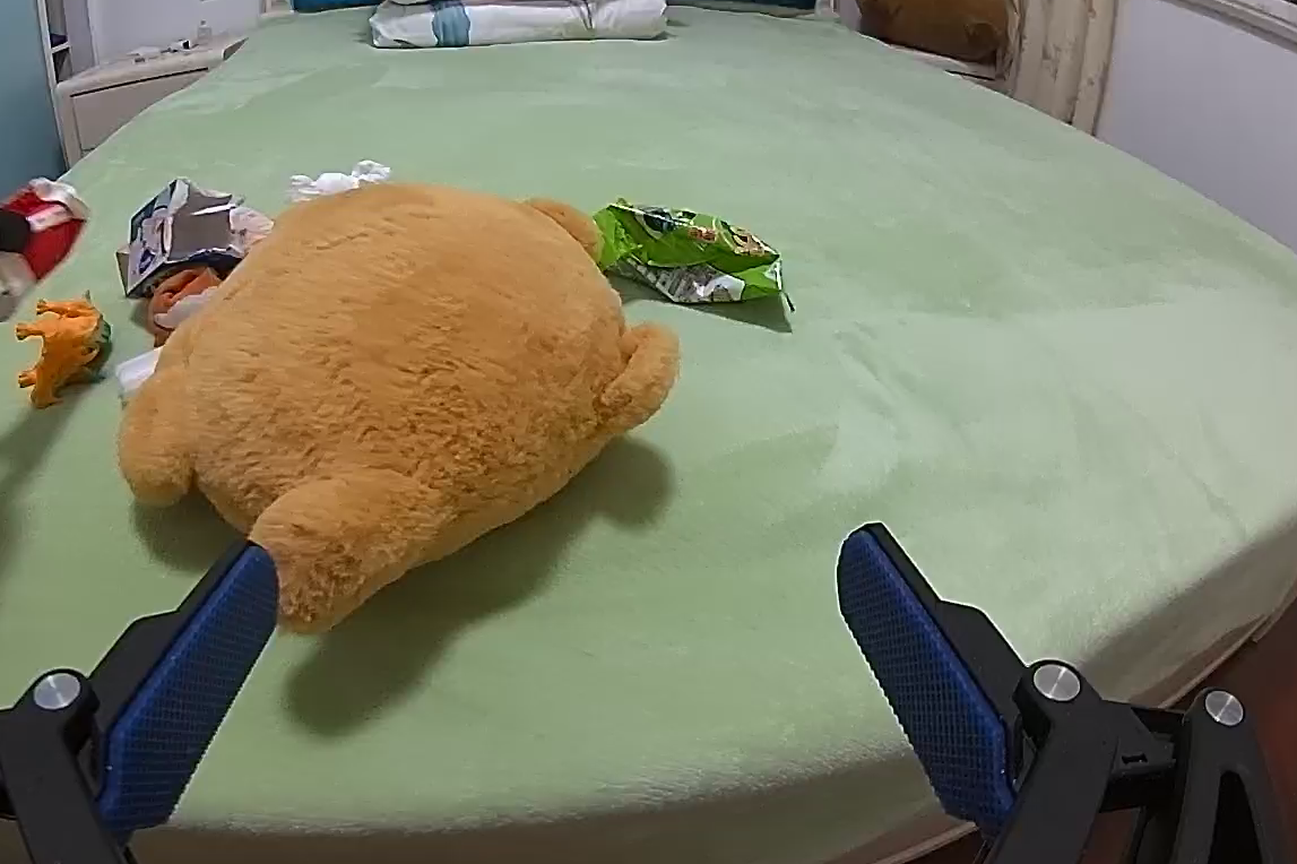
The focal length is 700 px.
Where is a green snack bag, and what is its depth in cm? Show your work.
Position in the image: (694, 256)
Edges: (684, 304), (700, 214)
Size in pixels = √((700 − 684)² + (304 − 214)²) = 91 px
True size ≈ 5.3 cm
Distance = focal length × true size ÷ size in pixels = 700 × 5.3 ÷ 91 = 40.8 cm
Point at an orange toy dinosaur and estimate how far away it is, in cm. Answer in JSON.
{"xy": [63, 348], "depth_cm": 31.2}
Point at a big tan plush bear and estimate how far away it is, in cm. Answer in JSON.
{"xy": [383, 380], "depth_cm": 20.2}
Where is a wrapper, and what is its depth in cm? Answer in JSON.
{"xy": [33, 244], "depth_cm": 24.9}
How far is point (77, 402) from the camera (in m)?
0.305
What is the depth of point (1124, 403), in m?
0.307
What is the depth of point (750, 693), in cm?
19.2
